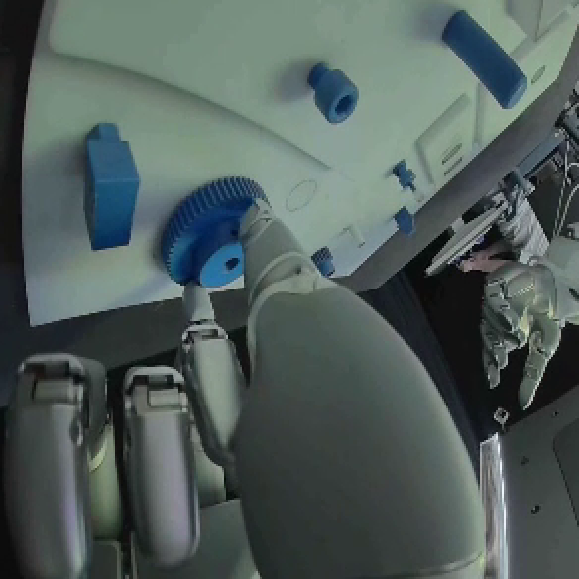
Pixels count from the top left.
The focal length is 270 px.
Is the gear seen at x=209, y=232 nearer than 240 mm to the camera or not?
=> Yes
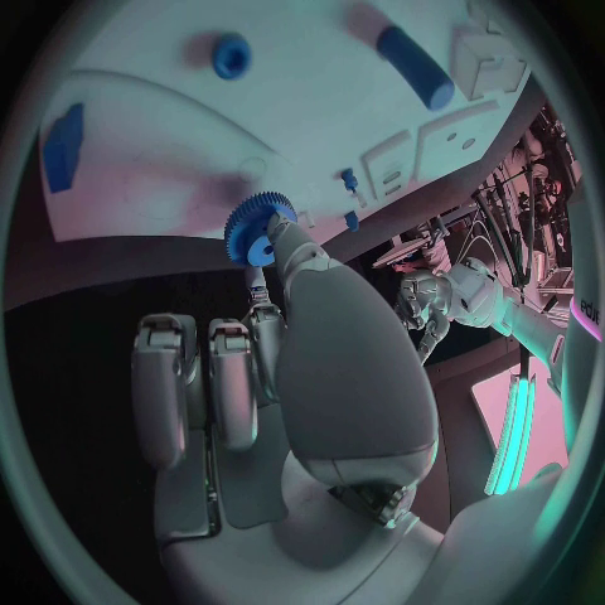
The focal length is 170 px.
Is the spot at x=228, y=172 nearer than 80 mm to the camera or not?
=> No
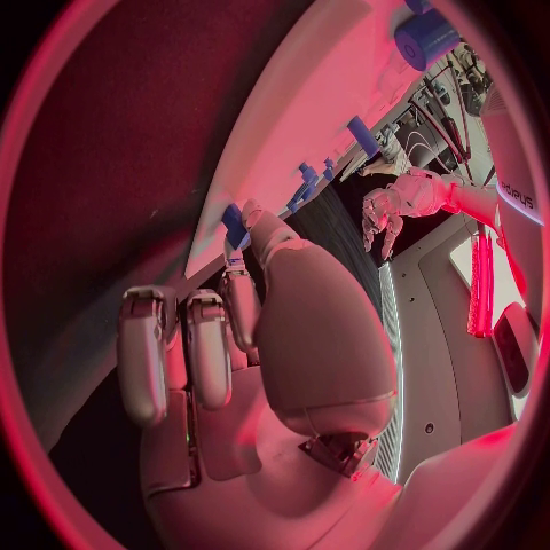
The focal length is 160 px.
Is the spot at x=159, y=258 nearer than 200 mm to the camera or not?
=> Yes
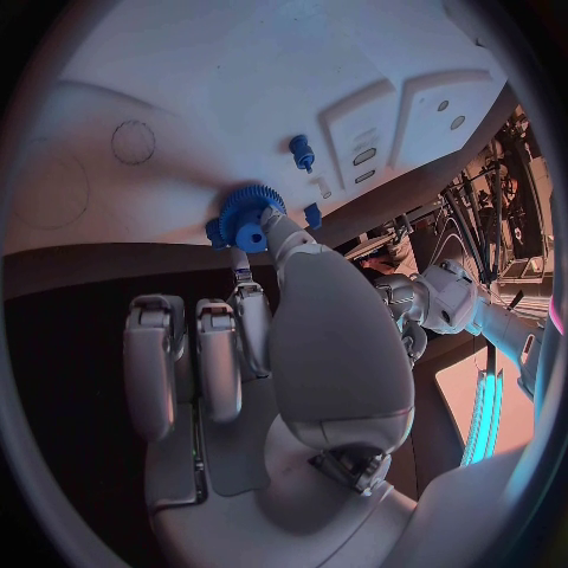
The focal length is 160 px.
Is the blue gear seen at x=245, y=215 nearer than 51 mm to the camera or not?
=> No
